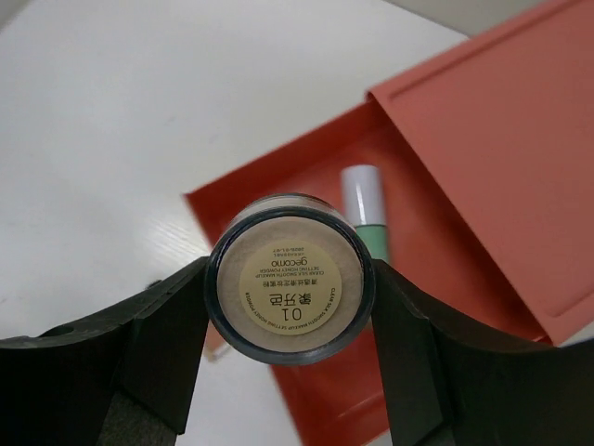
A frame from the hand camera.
Input: Is the round beige compact at (288, 295) or the open coral drawer at (444, 264) the nearer one? Reply in plain English.
Output: The round beige compact is closer to the camera.
Input: Is the white-green tube at (366, 209) or point (58, 285) the nearer one? Reply in plain English.
Output: The white-green tube at (366, 209) is closer to the camera.
Input: Is point (461, 54) or point (6, 150) the nearer one? Reply in plain English.
Output: Point (461, 54) is closer to the camera.
Input: Is point (246, 431) or point (361, 37) the nearer one? Reply in plain English.
Output: Point (246, 431) is closer to the camera.
Input: Camera-to-point (390, 49) range? I need it in mm. Reply in plain English.
Output: That's 517 millimetres.
Input: Let me know the depth of point (162, 201). I need it in mm. Reply in plain English.
Output: Point (162, 201) sits about 454 millimetres away.
